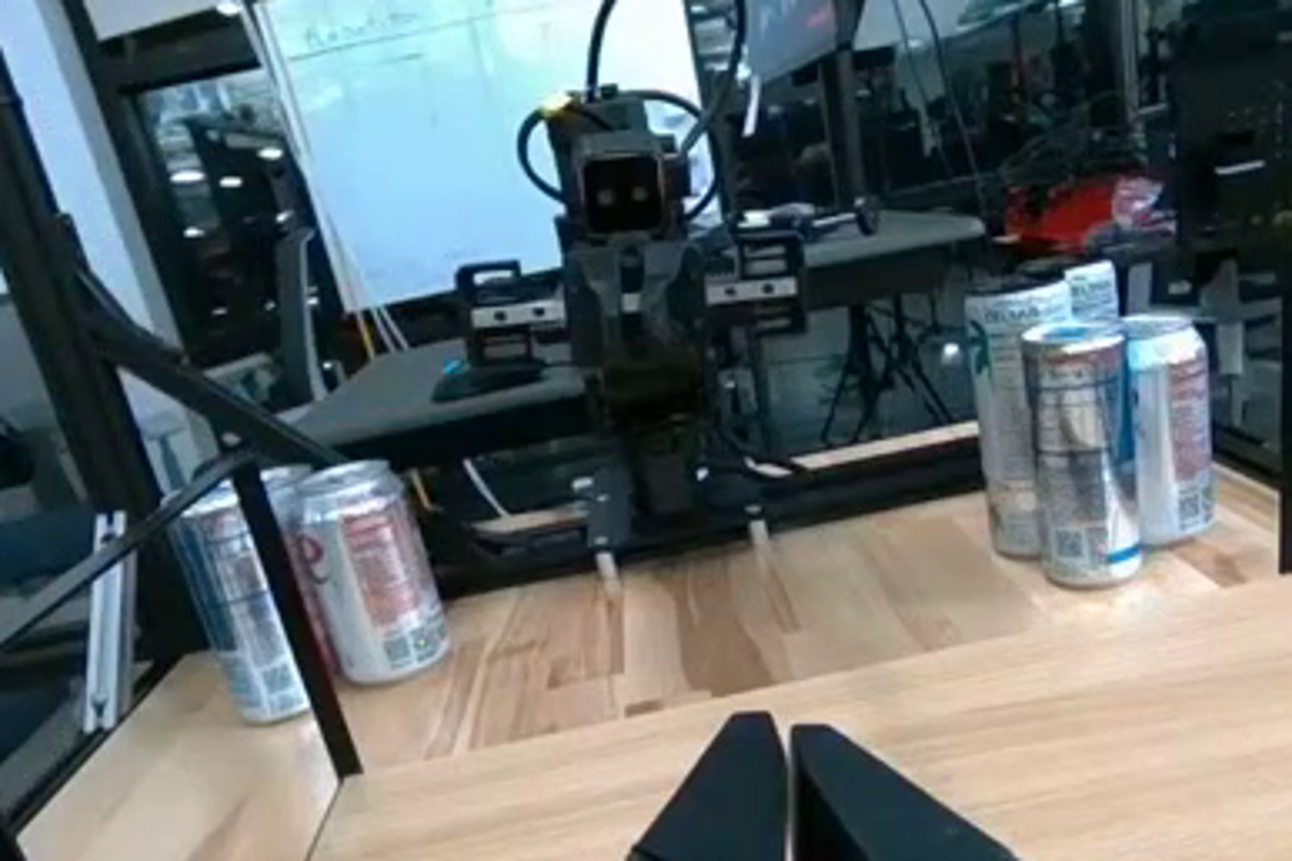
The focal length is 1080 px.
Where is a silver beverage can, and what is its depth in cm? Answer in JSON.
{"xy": [1170, 362], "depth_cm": 56.1}
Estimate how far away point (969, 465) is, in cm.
78.1
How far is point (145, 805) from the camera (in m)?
0.548
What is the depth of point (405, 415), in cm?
114.2
